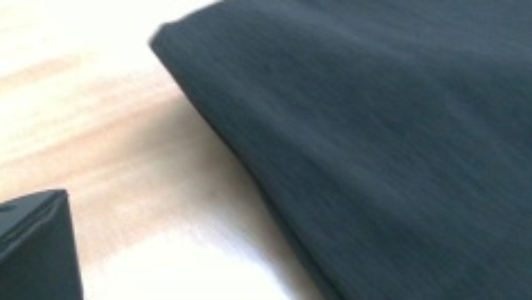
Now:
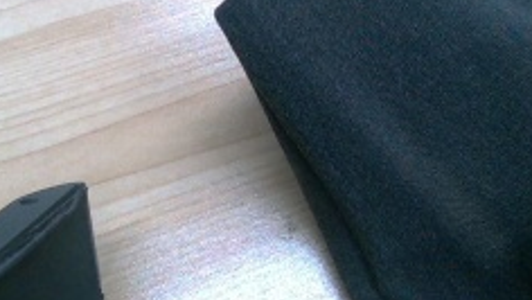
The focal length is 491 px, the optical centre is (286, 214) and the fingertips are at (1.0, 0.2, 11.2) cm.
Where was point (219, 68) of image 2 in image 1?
[159, 91]
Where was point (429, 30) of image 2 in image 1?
[306, 52]
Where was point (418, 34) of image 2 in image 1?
[298, 55]
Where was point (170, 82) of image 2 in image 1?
[126, 102]
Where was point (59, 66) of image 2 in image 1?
[43, 93]
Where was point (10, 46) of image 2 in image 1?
[5, 81]
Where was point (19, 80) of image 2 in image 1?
[14, 105]
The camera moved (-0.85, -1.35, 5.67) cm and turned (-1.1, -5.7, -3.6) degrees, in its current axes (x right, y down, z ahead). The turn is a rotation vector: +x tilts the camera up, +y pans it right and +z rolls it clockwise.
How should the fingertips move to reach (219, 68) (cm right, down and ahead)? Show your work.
Match in image 1: (159, 91)
Lens distortion: small
With the camera's turn undone = (159, 91) rotated by (1.1, 5.7, 3.6) degrees = (218, 77)
Disparity in y = 77 - 68 = 9 px, too small to triangulate
Depth by eye ≈ 12.6 cm
Right of the camera = (x - centre x) · depth / focal length = (219 - 286) · 12.6 / 491 = -1.7 cm
Down from the camera = (y - centre y) · depth / focal length = (68 - 214) · 12.6 / 491 = -3.7 cm
Offset = (right, down, depth) - fingertips = (-1.7, -3.7, 12.6) - (1.0, 0.2, 11.2) = (-2.7, -3.9, 1.4) cm
Between the fingers? no
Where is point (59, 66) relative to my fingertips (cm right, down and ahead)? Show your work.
Match in image 1: (43, 93)
Lens distortion: small
With the camera's turn undone = (43, 93) rotated by (1.1, 5.7, 3.6) degrees = (108, 75)
Disparity in x = 108 - 59 = 49 px
Pixels from centre = 108 - 286 = -178 px
Depth = (focal length · move right - pixels from centre · move ahead) / disparity = (491 · (-0.85) - (-178) · 5.67) / 49 = (-417.35 - (-1009.26)) / 49 = 591.91 / 49 = 12.1 cm
Right of the camera = (x - centre x) · depth / focal length = (59 - 286) · 12.1 / 491 = -5.6 cm
Down from the camera = (y - centre y) · depth / focal length = (66 - 214) · 12.1 / 491 = -3.6 cm
Offset = (right, down, depth) - fingertips = (-5.6, -3.6, 12.1) - (1.0, 0.2, 11.2) = (-6.6, -3.8, 0.9) cm
Between the fingers? no
